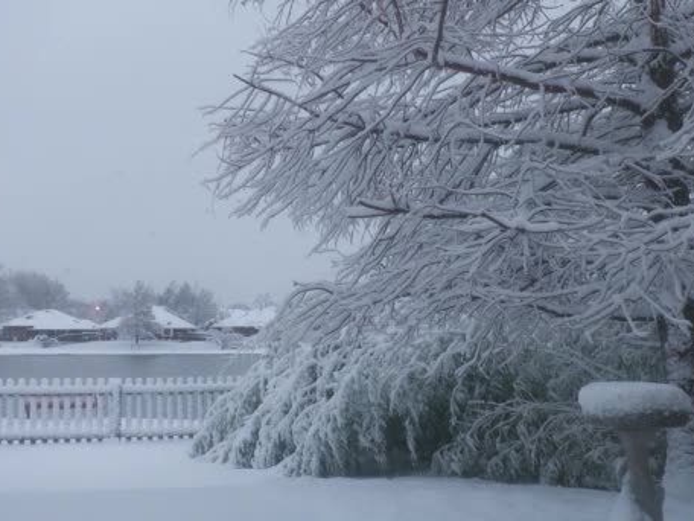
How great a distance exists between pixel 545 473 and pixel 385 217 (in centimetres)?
309

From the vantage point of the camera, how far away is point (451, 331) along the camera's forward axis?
20.9 feet

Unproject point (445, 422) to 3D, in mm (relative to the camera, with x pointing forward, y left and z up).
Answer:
(7306, -954, -1573)

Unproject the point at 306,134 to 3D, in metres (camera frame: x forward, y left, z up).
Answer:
(5.42, 0.29, 0.90)

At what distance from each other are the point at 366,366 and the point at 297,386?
1044mm

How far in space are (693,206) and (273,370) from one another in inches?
220

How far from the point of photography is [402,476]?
737 centimetres

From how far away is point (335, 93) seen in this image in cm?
537

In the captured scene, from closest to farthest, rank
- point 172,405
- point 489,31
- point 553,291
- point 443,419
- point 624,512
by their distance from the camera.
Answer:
point 624,512
point 553,291
point 489,31
point 443,419
point 172,405

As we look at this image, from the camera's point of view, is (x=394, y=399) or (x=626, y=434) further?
(x=394, y=399)

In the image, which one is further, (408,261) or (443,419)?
(443,419)

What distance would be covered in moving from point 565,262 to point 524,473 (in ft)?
8.89

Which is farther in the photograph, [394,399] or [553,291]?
[394,399]

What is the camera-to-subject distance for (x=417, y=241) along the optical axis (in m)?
5.06

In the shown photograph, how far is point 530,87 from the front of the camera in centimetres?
527

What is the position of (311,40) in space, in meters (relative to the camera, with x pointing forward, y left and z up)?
(5.84, 0.27, 1.70)

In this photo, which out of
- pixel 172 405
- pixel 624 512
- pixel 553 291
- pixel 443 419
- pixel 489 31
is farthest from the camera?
pixel 172 405

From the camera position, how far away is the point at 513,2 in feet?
18.9

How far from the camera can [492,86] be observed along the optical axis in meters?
5.45

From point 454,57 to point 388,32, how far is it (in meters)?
0.74

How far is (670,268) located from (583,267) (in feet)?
2.15

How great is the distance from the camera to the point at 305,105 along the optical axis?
527cm

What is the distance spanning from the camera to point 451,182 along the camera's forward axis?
5.38m
